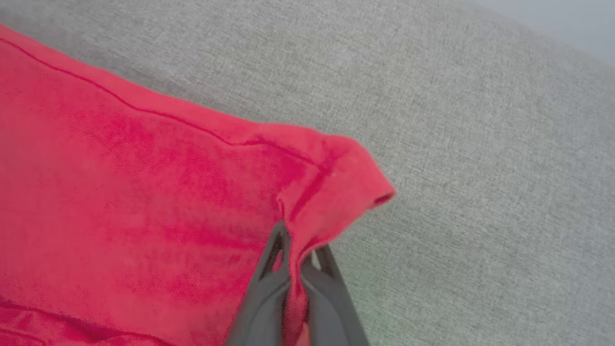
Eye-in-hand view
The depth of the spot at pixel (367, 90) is 20.1 cm.
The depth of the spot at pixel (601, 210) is 20.5 cm.
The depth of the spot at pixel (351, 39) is 21.1 cm.
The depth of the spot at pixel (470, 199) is 19.0 cm.
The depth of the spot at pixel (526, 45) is 23.6 cm.
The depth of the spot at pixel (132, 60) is 18.2 cm.
